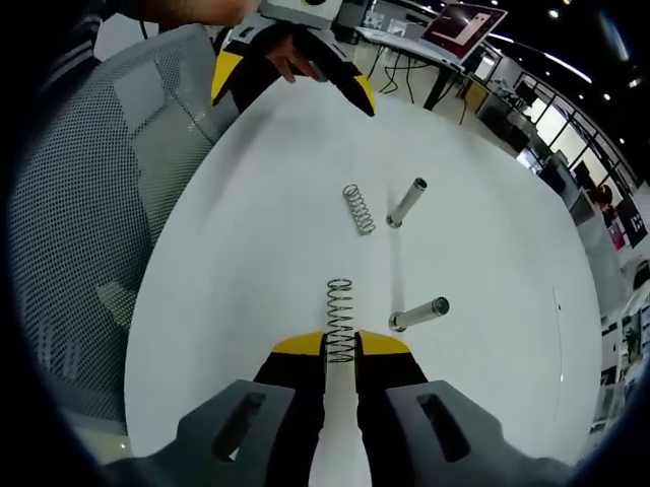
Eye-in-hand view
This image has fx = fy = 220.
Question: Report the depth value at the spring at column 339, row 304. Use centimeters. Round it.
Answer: 16 cm

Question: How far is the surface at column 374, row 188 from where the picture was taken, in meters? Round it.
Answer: 0.23 m

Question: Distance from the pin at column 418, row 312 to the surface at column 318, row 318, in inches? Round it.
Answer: 3 in

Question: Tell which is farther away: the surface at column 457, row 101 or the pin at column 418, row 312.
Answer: the surface at column 457, row 101

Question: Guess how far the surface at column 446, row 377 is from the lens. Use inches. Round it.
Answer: 5 in

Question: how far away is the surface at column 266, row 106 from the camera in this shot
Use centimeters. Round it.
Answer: 29 cm

